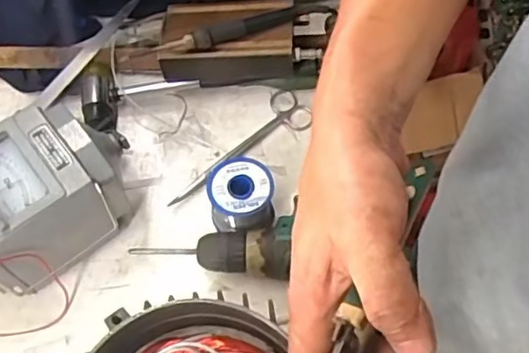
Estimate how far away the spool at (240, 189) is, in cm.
59.7
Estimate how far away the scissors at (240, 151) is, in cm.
64.9
